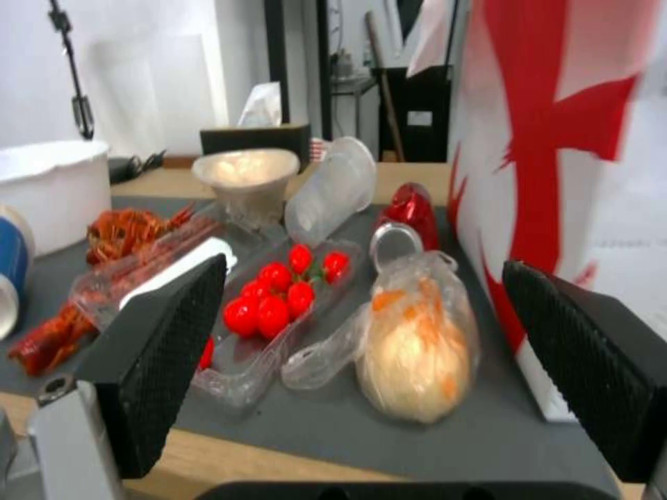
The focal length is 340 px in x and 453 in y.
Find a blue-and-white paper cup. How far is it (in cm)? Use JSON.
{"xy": [17, 242], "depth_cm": 36.3}
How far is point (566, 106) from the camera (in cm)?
18.9
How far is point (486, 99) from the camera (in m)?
0.283
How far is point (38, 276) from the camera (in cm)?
41.8
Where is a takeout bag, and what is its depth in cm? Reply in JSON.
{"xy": [556, 85], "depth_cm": 19.7}
